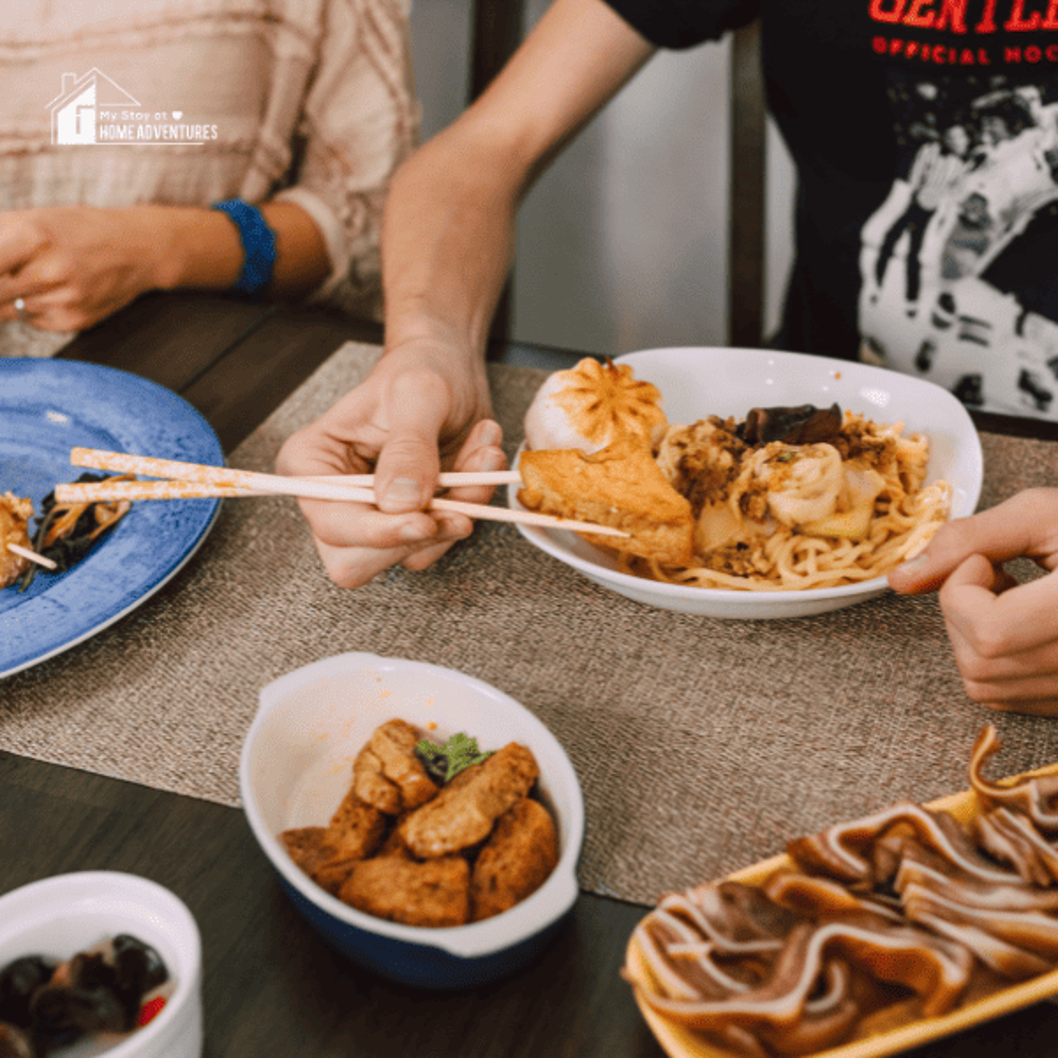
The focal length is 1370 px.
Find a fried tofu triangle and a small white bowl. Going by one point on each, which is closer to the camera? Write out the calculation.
Fried tofu triangle: pixel (612, 498), depth ≈ 52.7 cm
Small white bowl: pixel (780, 387), depth ≈ 61.4 cm
Compare the depths: 52.7 < 61.4
Closer to the camera: fried tofu triangle
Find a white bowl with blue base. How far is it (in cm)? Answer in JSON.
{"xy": [321, 778], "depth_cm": 45.7}
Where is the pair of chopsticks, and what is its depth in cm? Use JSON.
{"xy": [277, 485], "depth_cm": 51.8}
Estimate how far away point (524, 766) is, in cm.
43.2
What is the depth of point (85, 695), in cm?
51.2
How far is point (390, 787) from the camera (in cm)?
43.5
